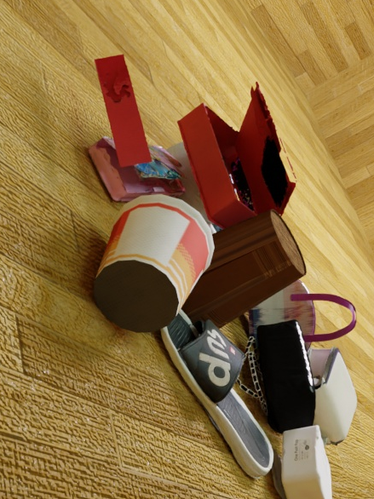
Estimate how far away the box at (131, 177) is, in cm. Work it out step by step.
Edges: (94, 166), (181, 167)
True span ≈ 12.4 cm
Apparent span = √((181 − 94)² + (167 − 166)²) = 87 px
Focal length ≈ 780 px
Depth = focal length × true span / apparent span = 780 × 12.4 / 87 = 111.2 cm
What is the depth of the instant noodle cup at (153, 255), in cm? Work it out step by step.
Edges: (182, 200), (119, 327)
True span ≈ 16.0 cm
Apparent span = √((182 − 119)² + (327 − 200)²) = 142 px
Depth = focal length × true span / apparent span = 780 × 16.0 / 142 = 87.9 cm
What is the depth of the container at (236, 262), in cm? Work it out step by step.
Edges: (182, 310), (295, 239)
True span ≈ 18.2 cm
Apparent span = √((295 − 182)² + (310 − 239)²) = 133 px
Depth = focal length × true span / apparent span = 780 × 18.2 / 133 = 106.7 cm
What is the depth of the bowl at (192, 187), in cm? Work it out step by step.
Edges: (176, 143), (217, 230)
True span ≈ 15.9 cm
Apparent span = √((217 − 176)² + (230 − 143)²) = 96 px
Depth = focal length × true span / apparent span = 780 × 15.9 / 96 = 129.2 cm
